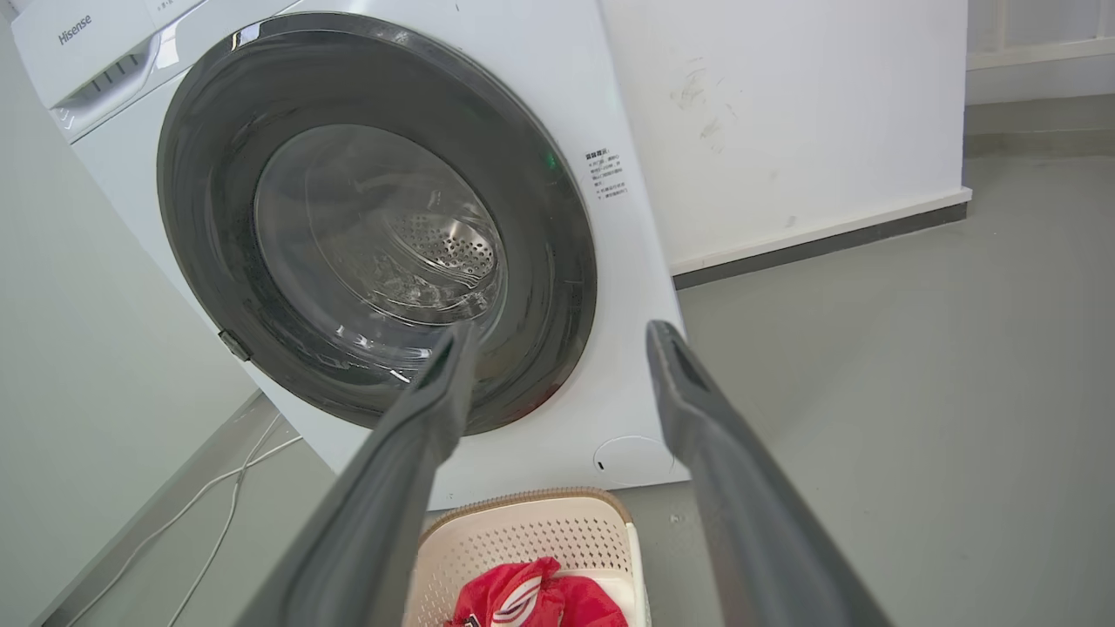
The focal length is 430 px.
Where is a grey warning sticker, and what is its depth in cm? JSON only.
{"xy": [605, 168], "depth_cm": 41.1}
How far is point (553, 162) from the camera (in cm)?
37.4
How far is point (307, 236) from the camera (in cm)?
54.7
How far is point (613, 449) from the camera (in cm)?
62.1
